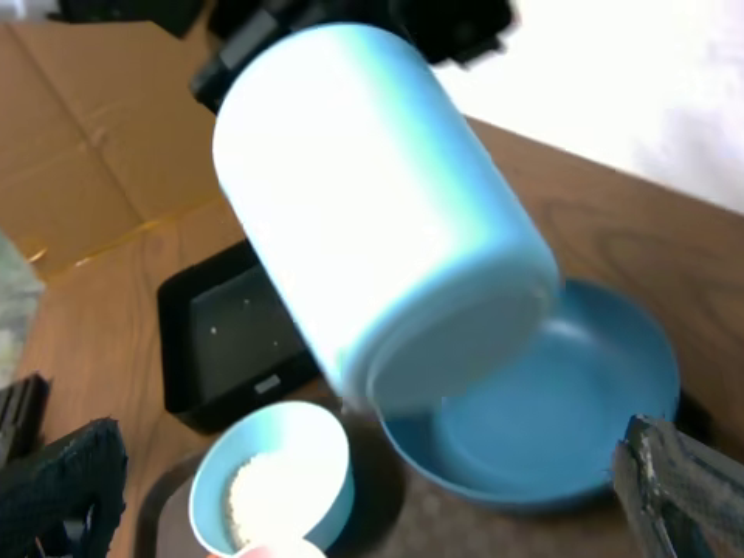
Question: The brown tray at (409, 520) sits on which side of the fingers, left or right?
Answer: With the gripper as reference, the brown tray at (409, 520) sits to the right.

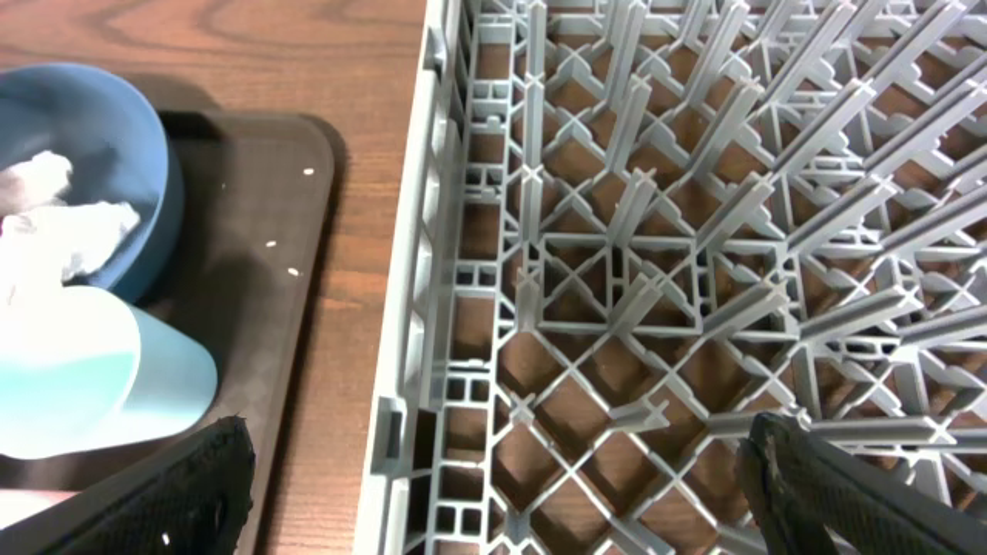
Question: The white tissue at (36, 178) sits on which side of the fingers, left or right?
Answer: With the gripper as reference, the white tissue at (36, 178) sits to the left.

